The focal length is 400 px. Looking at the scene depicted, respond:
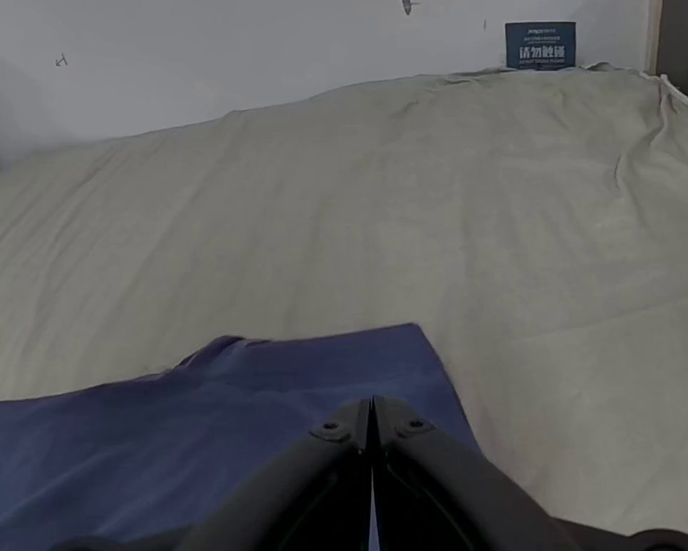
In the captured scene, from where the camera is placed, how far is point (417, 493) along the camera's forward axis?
3.05 inches

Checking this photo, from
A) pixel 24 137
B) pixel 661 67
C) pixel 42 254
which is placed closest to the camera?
pixel 42 254

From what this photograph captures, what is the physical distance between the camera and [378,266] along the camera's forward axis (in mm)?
412

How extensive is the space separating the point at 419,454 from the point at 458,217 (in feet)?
1.286

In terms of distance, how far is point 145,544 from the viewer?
0.187ft

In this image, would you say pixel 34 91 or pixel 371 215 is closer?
pixel 371 215

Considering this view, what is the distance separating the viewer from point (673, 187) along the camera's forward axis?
38.1 cm

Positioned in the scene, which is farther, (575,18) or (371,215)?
(575,18)

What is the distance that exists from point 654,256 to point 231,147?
69.6 centimetres

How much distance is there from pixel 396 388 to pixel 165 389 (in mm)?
201

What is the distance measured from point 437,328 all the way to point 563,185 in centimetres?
25.9

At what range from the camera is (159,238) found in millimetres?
536

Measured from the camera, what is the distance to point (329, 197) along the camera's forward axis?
0.524m

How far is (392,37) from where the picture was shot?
80.5cm

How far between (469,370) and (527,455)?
8.4 centimetres

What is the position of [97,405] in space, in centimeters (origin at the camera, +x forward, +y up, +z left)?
(33.8, -13.1, 23.9)

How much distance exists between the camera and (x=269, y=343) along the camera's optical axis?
0.345m

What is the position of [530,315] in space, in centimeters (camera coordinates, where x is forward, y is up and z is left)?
(32.9, -3.8, -16.2)

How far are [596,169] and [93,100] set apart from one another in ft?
4.107

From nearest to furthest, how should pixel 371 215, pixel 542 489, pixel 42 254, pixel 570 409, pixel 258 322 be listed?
pixel 542 489, pixel 570 409, pixel 258 322, pixel 371 215, pixel 42 254

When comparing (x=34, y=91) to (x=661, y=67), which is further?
(x=34, y=91)

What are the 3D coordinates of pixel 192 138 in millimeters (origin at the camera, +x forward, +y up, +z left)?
(816, 290, 337)

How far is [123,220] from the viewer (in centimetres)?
59.8
